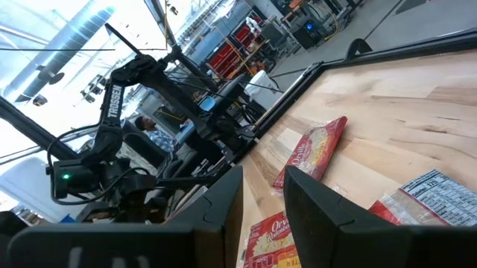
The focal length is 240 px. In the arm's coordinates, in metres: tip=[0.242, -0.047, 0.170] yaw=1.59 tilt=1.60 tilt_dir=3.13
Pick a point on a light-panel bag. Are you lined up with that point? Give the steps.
Light-panel bag: at (428, 193)
Spot straight below the gripper: below the image
Offset right in the image: about 0.071 m
Offset up in the image: about 0.107 m
Image right, in the arm's axes = (cos(yaw), sin(yaw)) = (cos(1.59), sin(1.59)) = (-0.019, 1.000)
Image up, in the arm's axes = (-sin(yaw), cos(yaw)) = (-1.000, -0.019)
Move = offset right * image right + offset up * image up = 0.071 * (-0.019, 1.000) + 0.107 * (-1.000, -0.019) = (-0.108, 0.069) m
Goal = tip + move = (0.242, -0.047) + (-0.108, 0.069) = (0.134, 0.022) m
Distance to move = sqrt((-0.108)^2 + 0.069^2) = 0.128 m
Lined up (within 0.02 m)? 0.128 >= 0.02, so no
